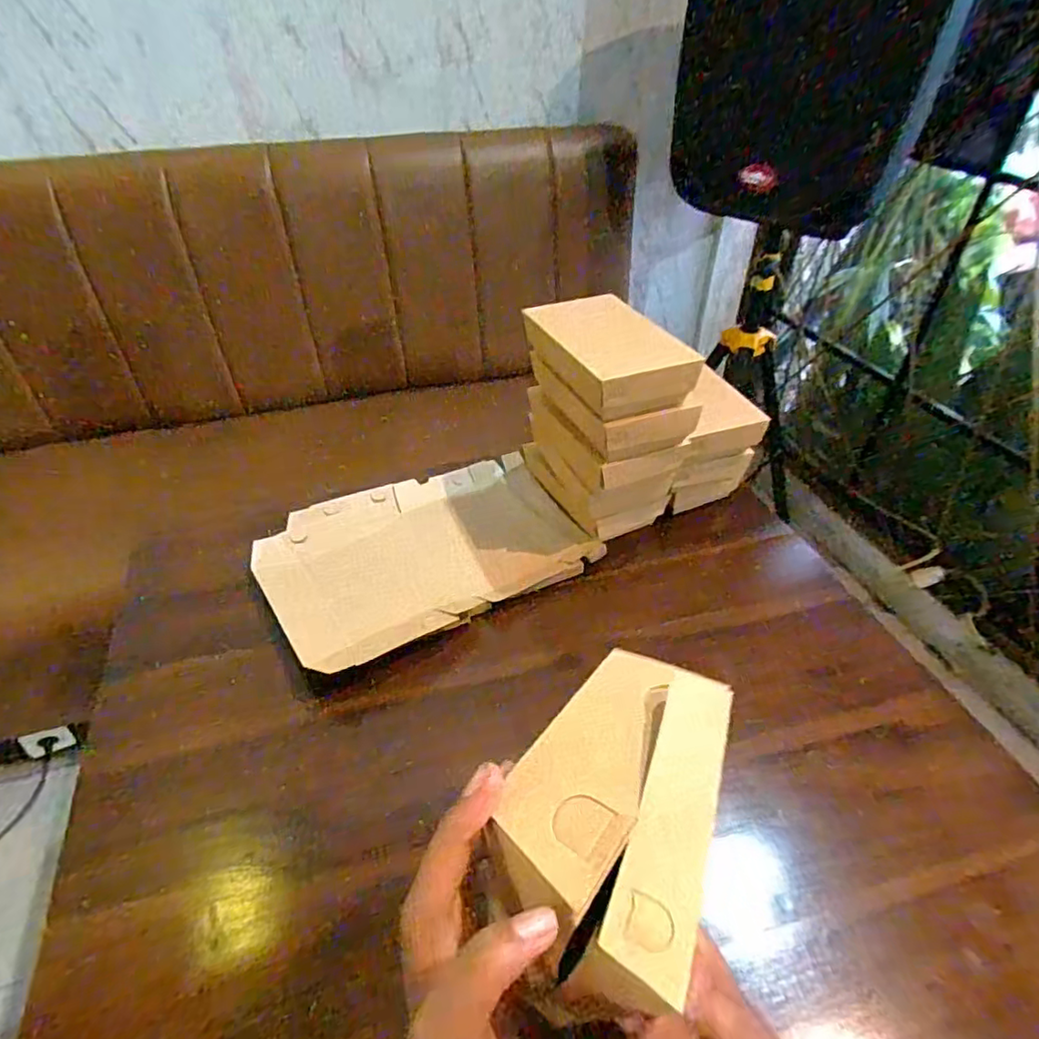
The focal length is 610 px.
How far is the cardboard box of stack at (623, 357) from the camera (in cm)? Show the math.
Edge pixels: (530, 307), (675, 406)
Physical span ≈ 18.1 cm
Span in pixels = √((675 − 530)² + (406 − 307)²) = 176 px
Depth = focal length × physical span ÷ span in pixels = 610 × 18.1 ÷ 176 = 62.7 cm
